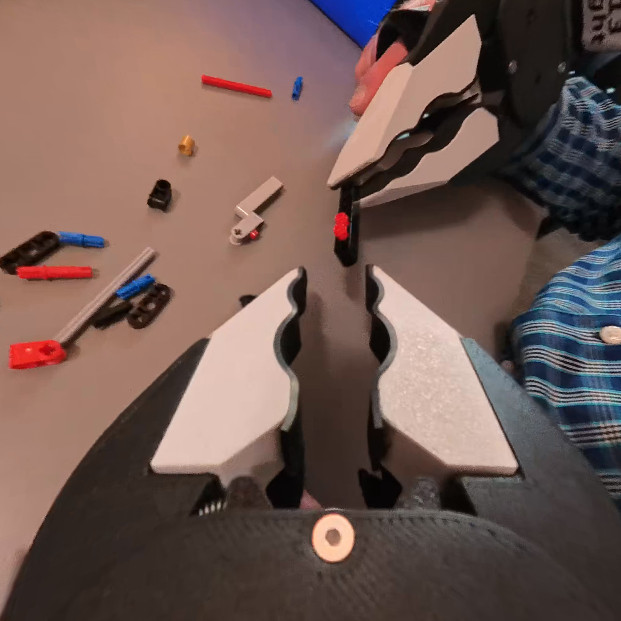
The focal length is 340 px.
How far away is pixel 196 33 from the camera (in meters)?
0.246

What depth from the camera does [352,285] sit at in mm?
204

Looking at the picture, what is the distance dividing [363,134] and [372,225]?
3.11 inches

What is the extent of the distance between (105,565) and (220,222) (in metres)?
0.163

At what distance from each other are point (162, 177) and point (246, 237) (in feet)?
0.182

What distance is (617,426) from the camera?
144 millimetres

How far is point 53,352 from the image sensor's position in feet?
0.434

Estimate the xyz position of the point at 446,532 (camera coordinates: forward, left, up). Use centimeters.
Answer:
(4.9, -2.0, -3.3)

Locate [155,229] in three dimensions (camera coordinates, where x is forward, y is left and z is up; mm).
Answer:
(175, 77, 41)

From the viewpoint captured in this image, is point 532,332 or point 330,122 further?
point 330,122

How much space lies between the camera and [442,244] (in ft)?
0.821

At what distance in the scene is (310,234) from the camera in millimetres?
209

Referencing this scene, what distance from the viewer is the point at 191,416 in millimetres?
74

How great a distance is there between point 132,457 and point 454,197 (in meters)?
0.296

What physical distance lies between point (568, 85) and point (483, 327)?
240 mm

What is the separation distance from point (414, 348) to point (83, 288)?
0.465 ft

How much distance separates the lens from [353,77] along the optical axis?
301 millimetres

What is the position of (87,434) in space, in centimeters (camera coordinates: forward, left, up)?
(13.3, 8.2, -4.6)

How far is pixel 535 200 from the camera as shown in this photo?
12.50 inches
